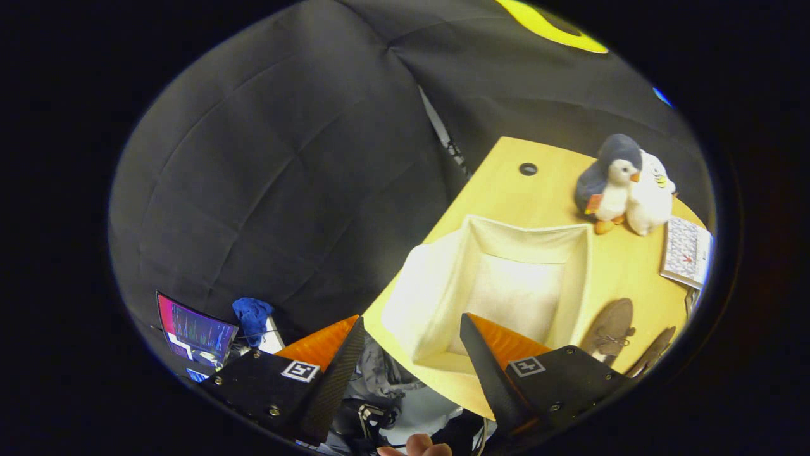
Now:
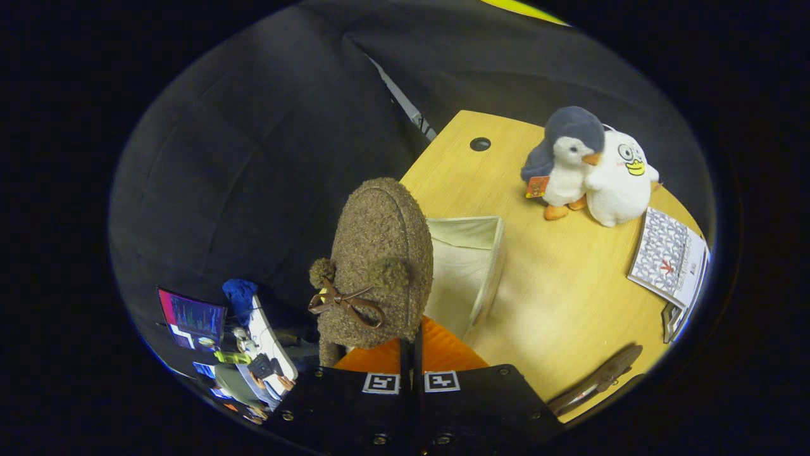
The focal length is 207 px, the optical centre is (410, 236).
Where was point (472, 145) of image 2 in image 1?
[520, 170]
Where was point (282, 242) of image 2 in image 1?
[308, 263]
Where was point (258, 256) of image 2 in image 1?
[279, 276]
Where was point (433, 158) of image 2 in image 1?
[484, 183]
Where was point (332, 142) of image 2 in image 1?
[373, 161]
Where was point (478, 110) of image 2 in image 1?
[517, 137]
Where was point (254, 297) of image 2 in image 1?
[269, 319]
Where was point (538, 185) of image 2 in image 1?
[595, 202]
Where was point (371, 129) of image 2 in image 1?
[410, 151]
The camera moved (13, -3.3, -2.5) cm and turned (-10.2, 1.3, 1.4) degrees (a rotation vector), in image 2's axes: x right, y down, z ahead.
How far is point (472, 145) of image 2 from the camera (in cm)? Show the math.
Same point in image 1: (520, 170)
Lens distortion: too large to triangulate
Depth ≈ 48.5 cm
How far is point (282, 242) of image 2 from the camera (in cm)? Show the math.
Same point in image 1: (308, 263)
Lens distortion: too large to triangulate
Depth ≈ 76.7 cm
